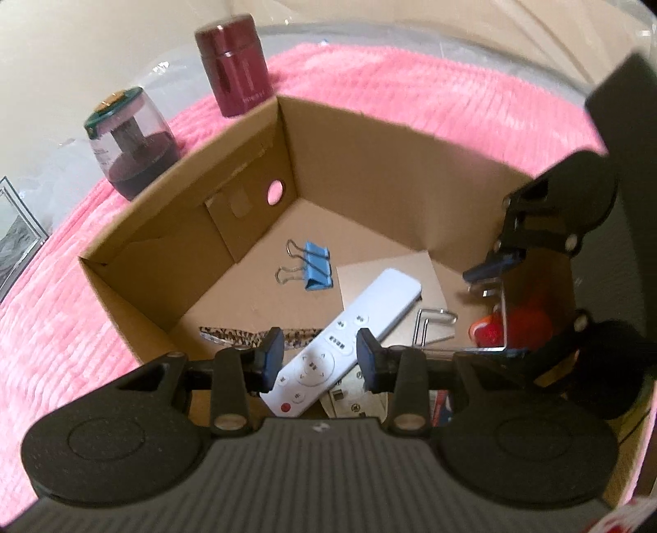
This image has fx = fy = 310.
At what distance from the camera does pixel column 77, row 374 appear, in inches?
9.7 in.

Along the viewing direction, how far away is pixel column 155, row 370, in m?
0.083 m.

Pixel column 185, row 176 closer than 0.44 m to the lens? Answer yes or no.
Yes.

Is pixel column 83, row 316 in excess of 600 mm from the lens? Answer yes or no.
No.

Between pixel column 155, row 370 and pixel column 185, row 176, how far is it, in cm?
16.2 cm.

